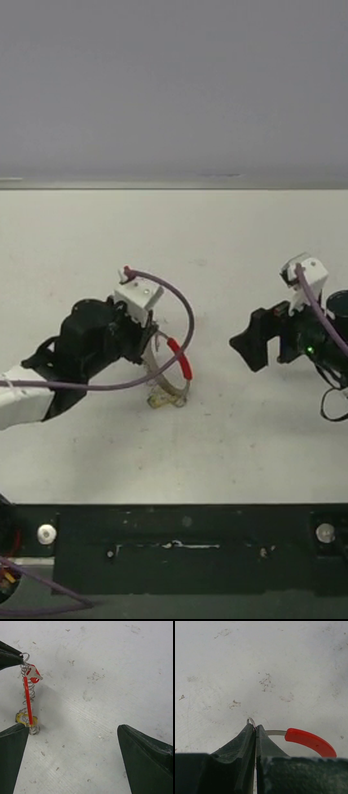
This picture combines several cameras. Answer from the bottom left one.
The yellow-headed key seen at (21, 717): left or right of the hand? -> left
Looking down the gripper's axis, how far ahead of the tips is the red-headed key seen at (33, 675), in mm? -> About 151 mm, forward only.
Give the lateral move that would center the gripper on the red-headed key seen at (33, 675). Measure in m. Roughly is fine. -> Best guess: 0.07 m left.
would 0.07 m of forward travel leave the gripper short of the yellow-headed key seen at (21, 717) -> yes
